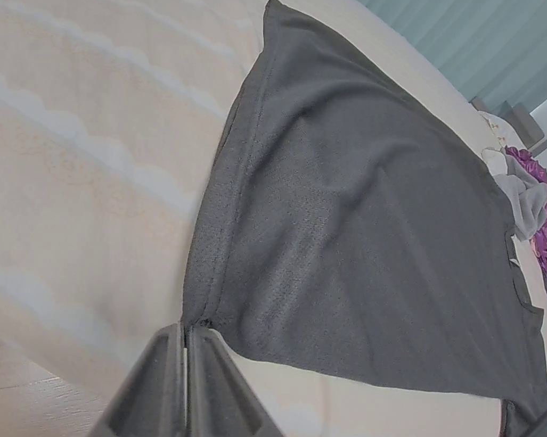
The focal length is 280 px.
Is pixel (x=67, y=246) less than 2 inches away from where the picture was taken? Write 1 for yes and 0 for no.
0
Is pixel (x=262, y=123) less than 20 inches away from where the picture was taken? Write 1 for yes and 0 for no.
1
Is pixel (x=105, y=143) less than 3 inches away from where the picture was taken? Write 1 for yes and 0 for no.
0
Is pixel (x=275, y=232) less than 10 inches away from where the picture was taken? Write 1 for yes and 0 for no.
1
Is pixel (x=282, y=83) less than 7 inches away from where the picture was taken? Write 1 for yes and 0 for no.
0
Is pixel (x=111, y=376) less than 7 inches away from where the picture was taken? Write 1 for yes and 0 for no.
1
